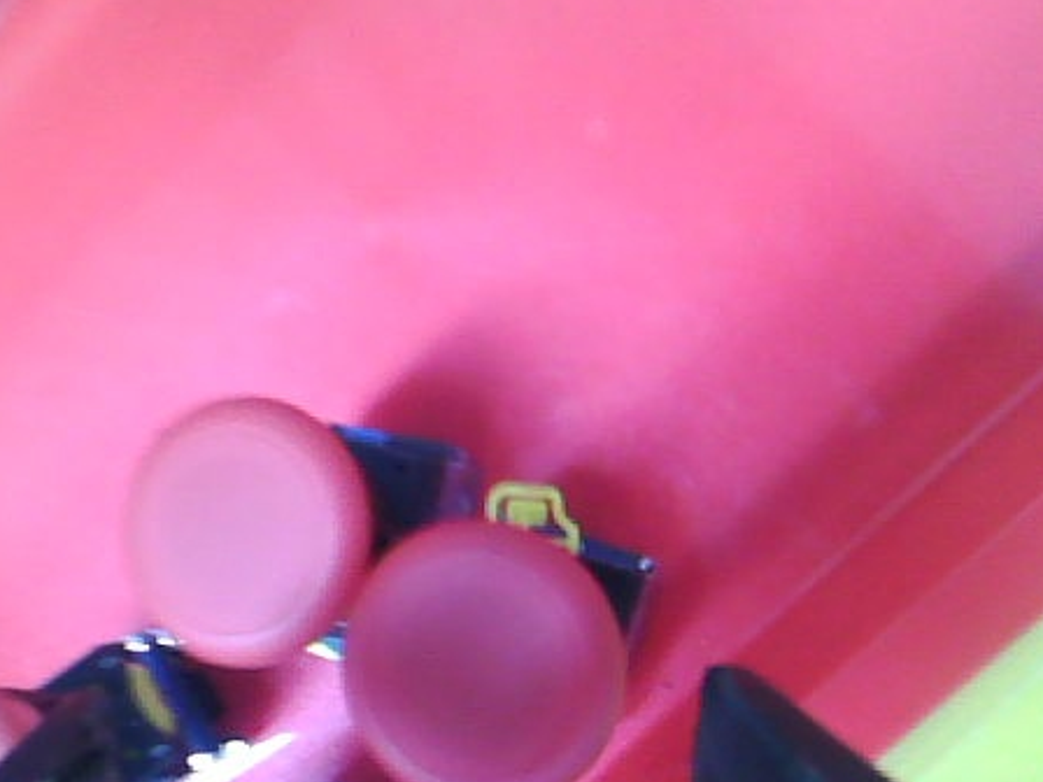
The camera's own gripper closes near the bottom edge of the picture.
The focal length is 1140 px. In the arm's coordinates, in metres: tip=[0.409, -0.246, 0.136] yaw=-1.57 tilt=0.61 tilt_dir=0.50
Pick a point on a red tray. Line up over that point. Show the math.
Red tray: at (736, 229)
Where the gripper would land: (479, 747)
Gap right in the image ≈ 0.033 m
Gap up in the image ≈ 0.086 m
Image right, in the arm's axes = (cos(yaw), sin(yaw)) = (cos(-1.57), sin(-1.57)) = (0.001, -1.000)
Image up, in the arm's axes = (-sin(yaw), cos(yaw)) = (1.000, 0.001)
Move = gap right × image right + gap up × image up = 0.033 × (0.001, -1.000) + 0.086 × (1.000, 0.001) = (0.086, -0.033) m
Target = tip + move = (0.409, -0.246) + (0.086, -0.033) = (0.495, -0.279) m
Length of the move = √(0.086² + (-0.033)²) = 0.092 m
Lined up already (within 0.02 m)? 0.092 ≥ 0.02, so no
